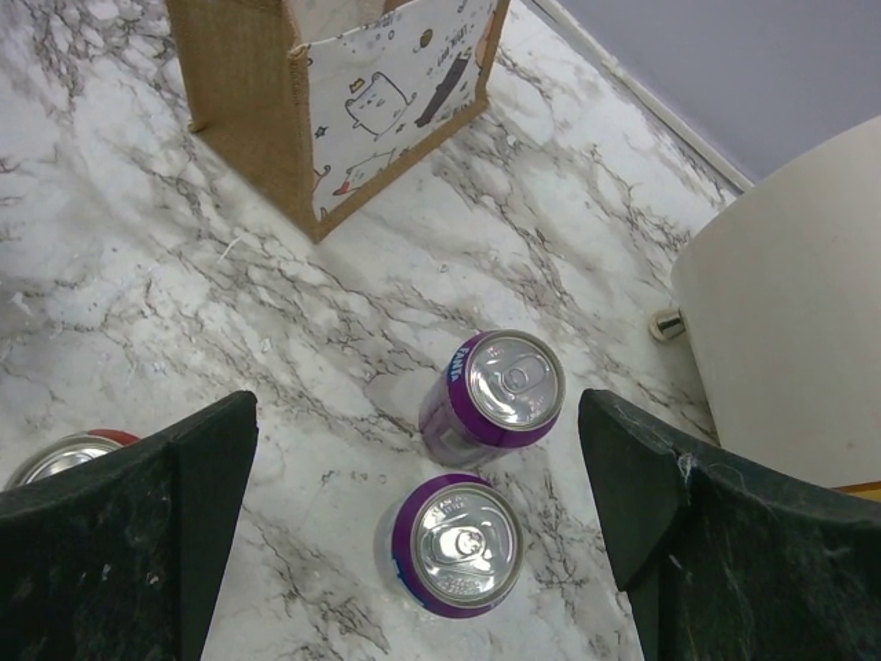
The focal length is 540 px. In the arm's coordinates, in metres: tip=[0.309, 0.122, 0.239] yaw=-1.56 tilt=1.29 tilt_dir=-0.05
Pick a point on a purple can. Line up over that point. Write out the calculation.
Purple can: at (493, 405)
Where the gripper would land: (354, 495)
Error right in the picture ≈ 0.058 m
Error up in the picture ≈ 0.031 m
Picture right, in the arm's axes = (cos(yaw), sin(yaw)) = (cos(-1.56), sin(-1.56)) = (0.011, -1.000)
Picture up, in the arm's axes = (-sin(yaw), cos(yaw)) = (1.000, 0.011)
Move = error right × picture right + error up × picture up = 0.058 × (0.011, -1.000) + 0.031 × (1.000, 0.011) = (0.032, -0.058) m
Target = tip + move = (0.309, 0.122) + (0.032, -0.058) = (0.341, 0.064) m
Distance to move = √(0.032² + (-0.058)²) = 0.066 m
Lined up before the move (within 0.02 m)? 0.066 ≥ 0.02, so no
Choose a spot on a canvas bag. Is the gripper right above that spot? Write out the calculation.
Canvas bag: at (322, 97)
Where the gripper would land: (354, 495)
Error right in the picture ≈ -0.039 m
Error up in the picture ≈ 0.196 m
Picture right, in the arm's axes = (cos(yaw), sin(yaw)) = (cos(-1.56), sin(-1.56)) = (0.011, -1.000)
Picture up, in the arm's axes = (-sin(yaw), cos(yaw)) = (1.000, 0.011)
Move = error right × picture right + error up × picture up = -0.039 × (0.011, -1.000) + 0.196 × (1.000, 0.011) = (0.196, 0.041) m
Target = tip + move = (0.309, 0.122) + (0.196, 0.041) = (0.505, 0.163) m
Distance to move = √(0.196² + 0.041²) = 0.200 m
Lined up (within 0.02 m)? 0.200 ≥ 0.02, so no
